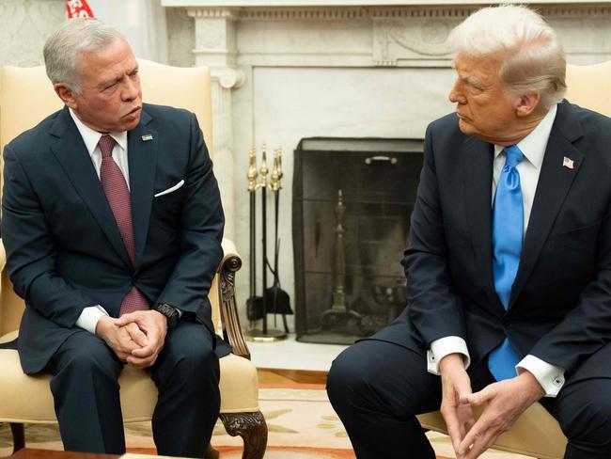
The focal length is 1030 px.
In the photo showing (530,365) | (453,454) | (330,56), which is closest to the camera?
(530,365)

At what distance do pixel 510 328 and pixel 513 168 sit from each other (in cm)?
35

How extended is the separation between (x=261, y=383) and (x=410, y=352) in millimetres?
1663

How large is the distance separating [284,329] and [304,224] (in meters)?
0.49

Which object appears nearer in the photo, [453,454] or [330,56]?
[453,454]

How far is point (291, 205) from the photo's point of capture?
4.47 m

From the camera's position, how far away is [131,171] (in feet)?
8.35

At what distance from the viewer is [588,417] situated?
202 centimetres

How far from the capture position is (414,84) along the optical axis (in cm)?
435

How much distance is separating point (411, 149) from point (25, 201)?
2.12 meters

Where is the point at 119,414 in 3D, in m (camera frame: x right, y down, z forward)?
(-0.42, 0.41, 2.31)

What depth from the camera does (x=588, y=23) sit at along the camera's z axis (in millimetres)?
4133

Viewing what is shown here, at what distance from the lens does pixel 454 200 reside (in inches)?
91.0

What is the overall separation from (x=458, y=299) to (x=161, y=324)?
2.28ft

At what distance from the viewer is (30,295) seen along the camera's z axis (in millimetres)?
2512

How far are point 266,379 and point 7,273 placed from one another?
4.58 ft

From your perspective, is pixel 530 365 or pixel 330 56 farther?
pixel 330 56

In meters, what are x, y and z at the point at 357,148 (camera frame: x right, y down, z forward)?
(0.22, -0.34, 4.34)

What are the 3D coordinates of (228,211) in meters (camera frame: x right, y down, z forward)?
(-0.33, -0.08, 4.44)

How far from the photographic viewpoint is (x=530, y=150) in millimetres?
2260

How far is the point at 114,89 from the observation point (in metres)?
2.47

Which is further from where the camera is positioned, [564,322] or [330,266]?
[330,266]

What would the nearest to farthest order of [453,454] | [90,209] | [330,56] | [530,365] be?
[530,365] < [90,209] < [453,454] < [330,56]
